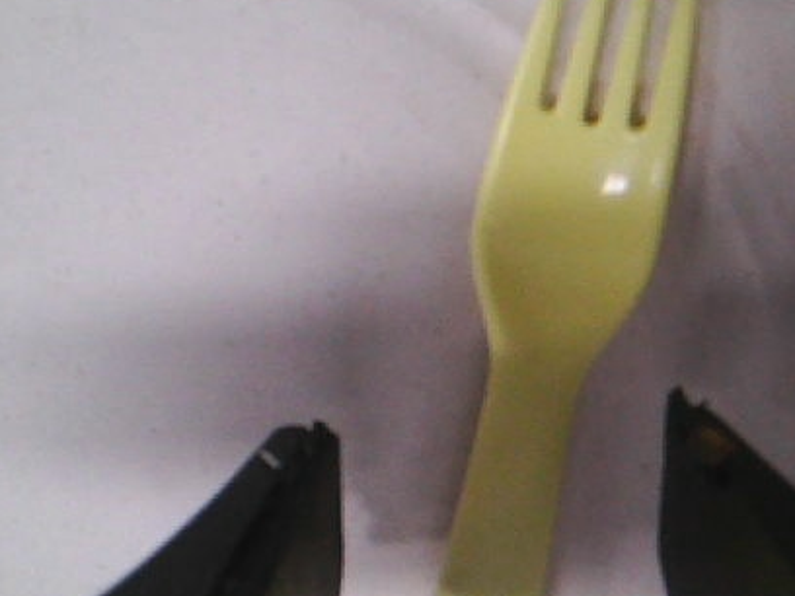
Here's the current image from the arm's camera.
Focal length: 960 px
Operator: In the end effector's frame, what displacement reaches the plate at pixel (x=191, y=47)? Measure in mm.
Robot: left 43 mm / up 47 mm / forward 37 mm
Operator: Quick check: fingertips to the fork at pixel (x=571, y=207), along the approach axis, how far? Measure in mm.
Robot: 23 mm
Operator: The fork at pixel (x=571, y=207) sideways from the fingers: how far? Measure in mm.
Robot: right 9 mm
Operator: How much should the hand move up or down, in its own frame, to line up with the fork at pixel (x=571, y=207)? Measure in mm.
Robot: up 28 mm
